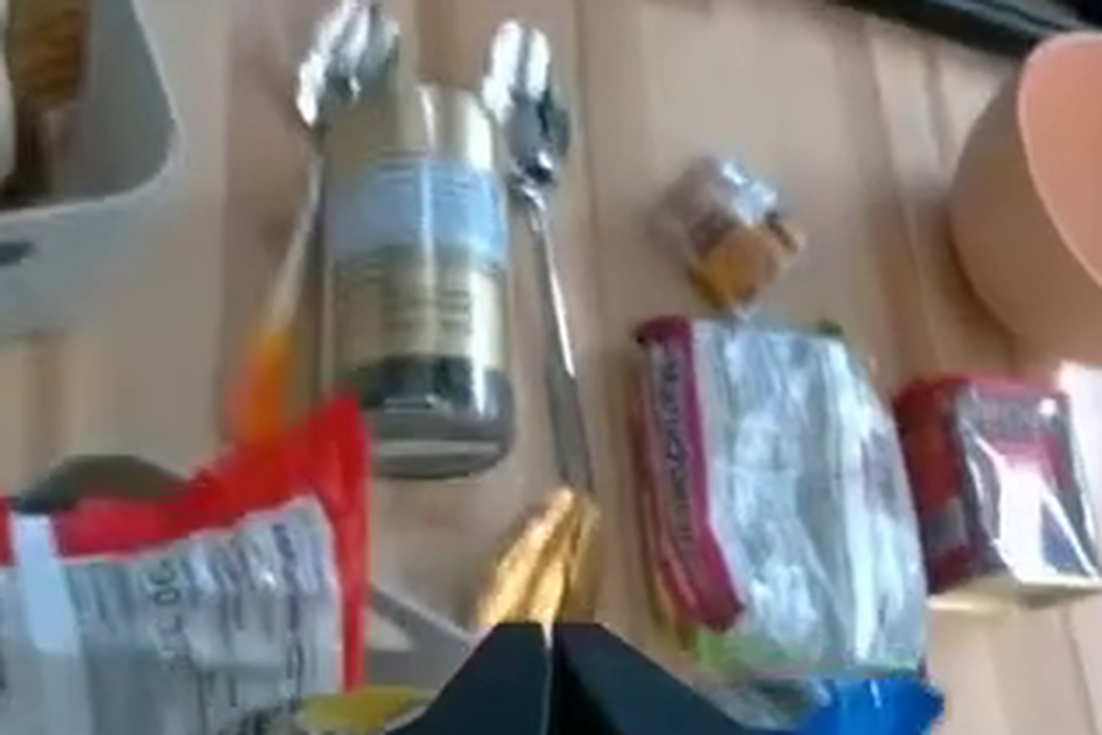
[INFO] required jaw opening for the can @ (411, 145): 2.1 in
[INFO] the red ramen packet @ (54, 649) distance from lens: 8.3 in
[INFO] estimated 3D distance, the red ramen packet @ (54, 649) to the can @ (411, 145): 7.9 in
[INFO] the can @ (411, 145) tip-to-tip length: 4.8 in
